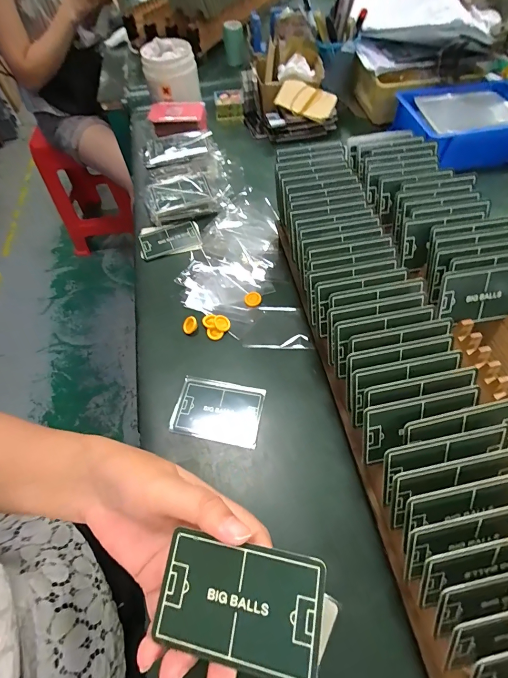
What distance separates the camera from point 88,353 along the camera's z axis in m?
1.239

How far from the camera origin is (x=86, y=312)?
52.46 inches

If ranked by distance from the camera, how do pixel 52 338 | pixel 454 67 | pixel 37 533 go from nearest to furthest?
pixel 37 533 < pixel 454 67 < pixel 52 338

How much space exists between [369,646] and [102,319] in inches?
51.41

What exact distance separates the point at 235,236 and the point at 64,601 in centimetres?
44.9

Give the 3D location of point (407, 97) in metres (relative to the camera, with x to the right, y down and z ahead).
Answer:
(0.255, -0.400, 0.536)

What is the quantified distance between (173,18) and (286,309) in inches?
29.81

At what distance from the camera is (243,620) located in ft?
0.540

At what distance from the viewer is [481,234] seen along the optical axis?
0.983 feet

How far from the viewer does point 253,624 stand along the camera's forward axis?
0.163 metres

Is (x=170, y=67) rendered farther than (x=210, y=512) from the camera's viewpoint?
Yes

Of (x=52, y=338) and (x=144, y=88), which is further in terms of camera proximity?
(x=52, y=338)

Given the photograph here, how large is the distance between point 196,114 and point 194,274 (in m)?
0.329

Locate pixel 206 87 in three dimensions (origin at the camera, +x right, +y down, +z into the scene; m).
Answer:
(-0.103, -0.541, 0.695)

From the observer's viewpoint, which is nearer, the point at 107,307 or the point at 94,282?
the point at 107,307

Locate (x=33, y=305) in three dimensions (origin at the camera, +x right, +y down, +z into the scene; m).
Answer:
(-0.983, -0.149, 1.437)

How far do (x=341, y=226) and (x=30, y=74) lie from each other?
4.457 ft

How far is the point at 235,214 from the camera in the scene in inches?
18.84

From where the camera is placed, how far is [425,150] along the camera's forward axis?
37.3 centimetres

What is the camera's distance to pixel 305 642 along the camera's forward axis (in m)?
0.157

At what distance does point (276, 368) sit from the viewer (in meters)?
0.363

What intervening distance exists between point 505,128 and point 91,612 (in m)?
0.794

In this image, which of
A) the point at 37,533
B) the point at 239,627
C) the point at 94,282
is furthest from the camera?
the point at 94,282
